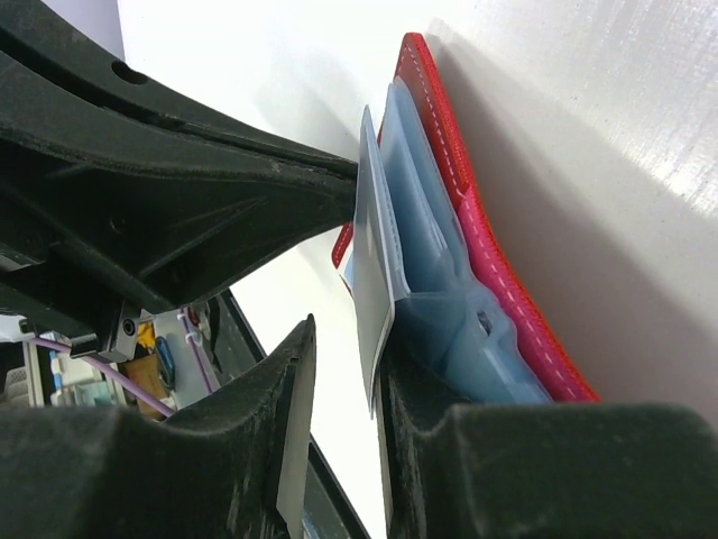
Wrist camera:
Point [504, 164] lies at roughly 11.1 centimeters from the camera.
Ranking point [101, 181] and point [272, 239] by depth, the farther comes out as point [272, 239].
Along the camera's viewing axis, point [447, 145] is 10.5 centimeters out.
The distance from the camera to point [294, 450] comes out to 10.2 centimeters.
